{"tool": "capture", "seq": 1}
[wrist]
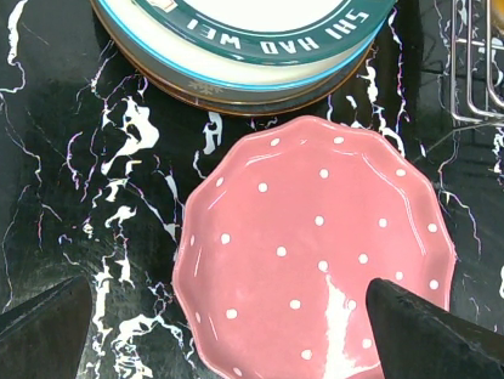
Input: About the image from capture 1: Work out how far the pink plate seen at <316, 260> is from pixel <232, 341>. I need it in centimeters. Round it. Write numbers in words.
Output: Eight centimetres.
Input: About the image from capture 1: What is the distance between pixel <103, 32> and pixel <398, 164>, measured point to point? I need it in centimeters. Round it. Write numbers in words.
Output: Twenty-three centimetres.
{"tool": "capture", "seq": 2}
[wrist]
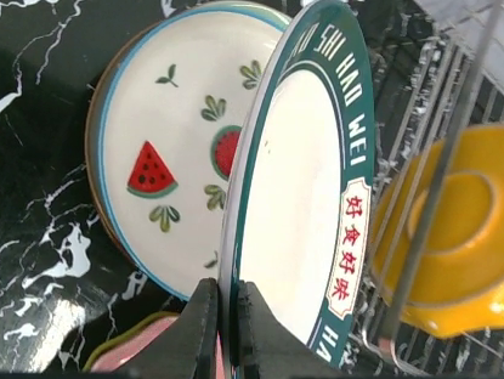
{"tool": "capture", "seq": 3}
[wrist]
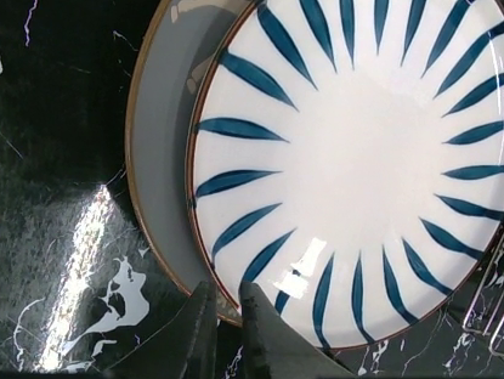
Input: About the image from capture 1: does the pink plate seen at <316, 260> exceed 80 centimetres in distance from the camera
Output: No.
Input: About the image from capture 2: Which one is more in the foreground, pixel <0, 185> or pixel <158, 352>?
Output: Pixel <158, 352>.
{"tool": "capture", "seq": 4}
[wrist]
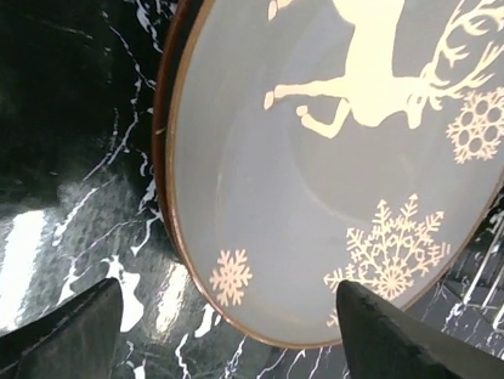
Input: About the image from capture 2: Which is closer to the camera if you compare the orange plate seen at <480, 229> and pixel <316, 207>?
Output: Pixel <316, 207>.
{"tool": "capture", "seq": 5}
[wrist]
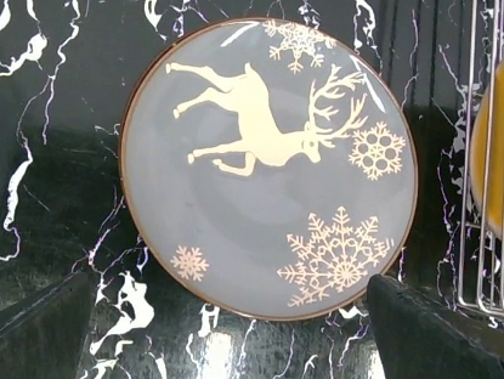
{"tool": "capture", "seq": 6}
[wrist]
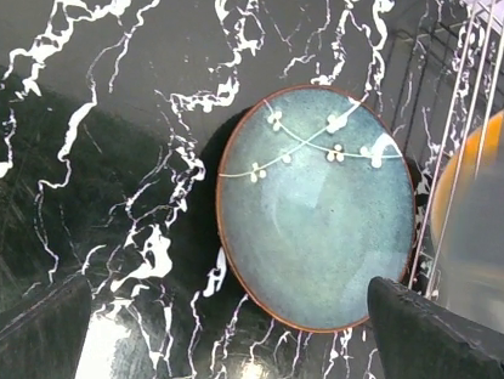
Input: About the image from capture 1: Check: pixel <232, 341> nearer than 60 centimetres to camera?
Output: Yes.
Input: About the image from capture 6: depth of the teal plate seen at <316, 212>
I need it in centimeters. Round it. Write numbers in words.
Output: Forty-two centimetres.
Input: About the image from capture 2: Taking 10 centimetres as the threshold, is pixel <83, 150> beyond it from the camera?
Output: Yes.
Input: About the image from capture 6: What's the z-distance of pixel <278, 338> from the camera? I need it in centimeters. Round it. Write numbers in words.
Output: Forty centimetres.
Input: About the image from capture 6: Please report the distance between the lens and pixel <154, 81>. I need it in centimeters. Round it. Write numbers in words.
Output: Thirty-seven centimetres.
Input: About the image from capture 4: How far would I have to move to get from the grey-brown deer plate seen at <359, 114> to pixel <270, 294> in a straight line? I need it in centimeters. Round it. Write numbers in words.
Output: Nine centimetres.
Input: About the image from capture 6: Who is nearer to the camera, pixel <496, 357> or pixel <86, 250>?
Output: Pixel <496, 357>.
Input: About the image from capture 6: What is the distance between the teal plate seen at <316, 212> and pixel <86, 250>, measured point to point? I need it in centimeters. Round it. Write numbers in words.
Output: Twenty centimetres.
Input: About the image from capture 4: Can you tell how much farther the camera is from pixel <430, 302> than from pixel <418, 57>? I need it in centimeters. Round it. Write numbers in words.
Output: Thirteen centimetres.
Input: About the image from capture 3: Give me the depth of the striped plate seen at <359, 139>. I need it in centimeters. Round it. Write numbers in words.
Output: Twenty-four centimetres.
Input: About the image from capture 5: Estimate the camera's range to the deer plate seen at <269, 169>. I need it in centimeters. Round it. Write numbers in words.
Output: Thirty-four centimetres.
